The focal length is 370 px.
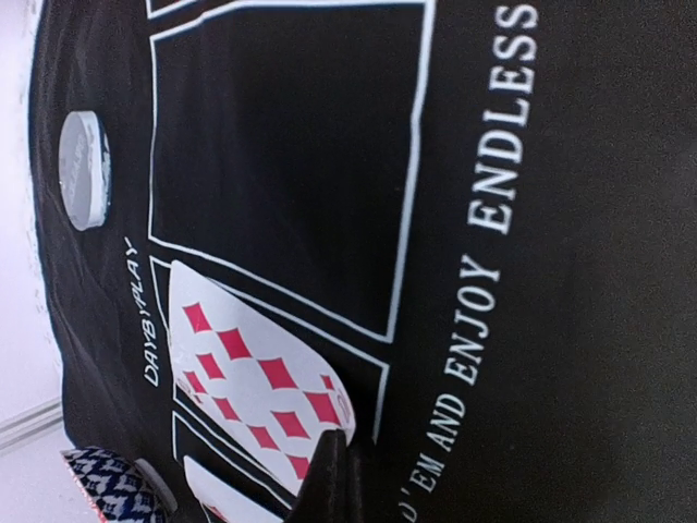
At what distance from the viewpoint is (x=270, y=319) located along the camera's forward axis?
0.095 m

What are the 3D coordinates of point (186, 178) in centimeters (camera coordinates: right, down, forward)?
(-4.7, -2.3, 10.1)

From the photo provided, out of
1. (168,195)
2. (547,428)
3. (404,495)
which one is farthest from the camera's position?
(168,195)

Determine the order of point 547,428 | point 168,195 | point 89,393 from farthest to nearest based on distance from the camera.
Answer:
point 89,393 > point 168,195 > point 547,428

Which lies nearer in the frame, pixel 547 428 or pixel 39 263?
pixel 547 428

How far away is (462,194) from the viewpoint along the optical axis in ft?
0.201

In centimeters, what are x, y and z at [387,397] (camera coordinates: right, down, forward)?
(1.0, 3.2, 8.0)

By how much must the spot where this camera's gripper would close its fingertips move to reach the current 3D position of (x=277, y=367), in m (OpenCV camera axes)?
(-0.019, -0.021, 0.005)

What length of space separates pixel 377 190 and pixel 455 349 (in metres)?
0.034

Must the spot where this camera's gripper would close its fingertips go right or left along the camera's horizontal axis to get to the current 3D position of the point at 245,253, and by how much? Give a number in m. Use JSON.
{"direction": "left", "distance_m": 0.026}

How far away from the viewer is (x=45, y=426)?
358mm

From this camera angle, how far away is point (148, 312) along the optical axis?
13.8 cm

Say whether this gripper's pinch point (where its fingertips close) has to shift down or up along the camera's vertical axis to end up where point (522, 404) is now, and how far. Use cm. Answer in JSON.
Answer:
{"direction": "up", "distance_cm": 2.3}

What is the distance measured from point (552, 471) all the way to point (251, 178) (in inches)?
3.78

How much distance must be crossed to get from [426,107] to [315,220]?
33 mm

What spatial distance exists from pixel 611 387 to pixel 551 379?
0.039 ft

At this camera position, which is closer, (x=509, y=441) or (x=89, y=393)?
(x=509, y=441)

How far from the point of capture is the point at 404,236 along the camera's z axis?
2.72 inches

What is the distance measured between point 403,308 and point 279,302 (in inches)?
1.32

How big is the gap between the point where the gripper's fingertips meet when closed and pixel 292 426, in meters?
0.018

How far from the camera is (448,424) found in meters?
0.073

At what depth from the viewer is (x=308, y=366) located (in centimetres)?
9.2

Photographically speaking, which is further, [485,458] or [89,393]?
[89,393]

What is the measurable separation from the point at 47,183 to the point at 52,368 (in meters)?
0.339

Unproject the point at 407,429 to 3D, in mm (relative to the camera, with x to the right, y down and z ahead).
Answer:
(15, 40, 79)

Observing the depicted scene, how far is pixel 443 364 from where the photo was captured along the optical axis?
71 mm

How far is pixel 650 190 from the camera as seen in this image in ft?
0.143
